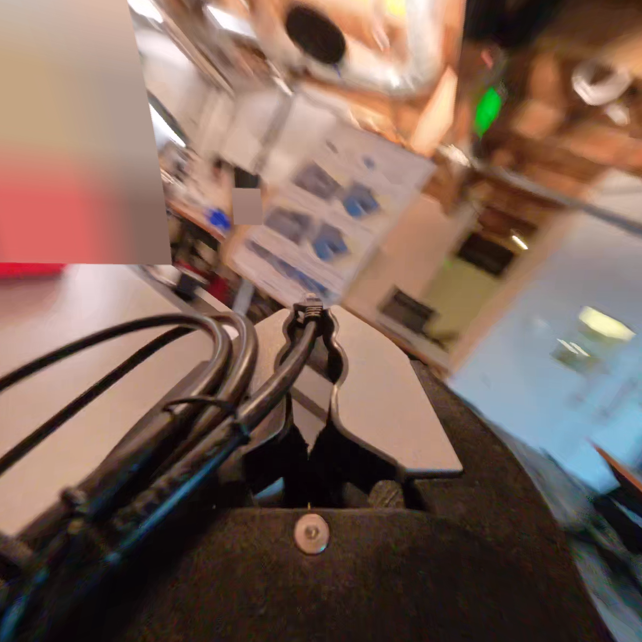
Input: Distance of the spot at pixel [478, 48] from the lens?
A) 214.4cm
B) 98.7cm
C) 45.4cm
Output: A
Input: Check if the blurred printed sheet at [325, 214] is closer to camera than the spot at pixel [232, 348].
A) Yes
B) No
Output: B
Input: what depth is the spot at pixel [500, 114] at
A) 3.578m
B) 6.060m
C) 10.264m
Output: A
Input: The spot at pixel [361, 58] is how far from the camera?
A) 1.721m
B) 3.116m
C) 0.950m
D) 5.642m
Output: B
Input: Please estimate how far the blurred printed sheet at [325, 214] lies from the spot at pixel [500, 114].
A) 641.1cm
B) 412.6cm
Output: B
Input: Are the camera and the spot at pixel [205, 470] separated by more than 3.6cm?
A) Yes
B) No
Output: A
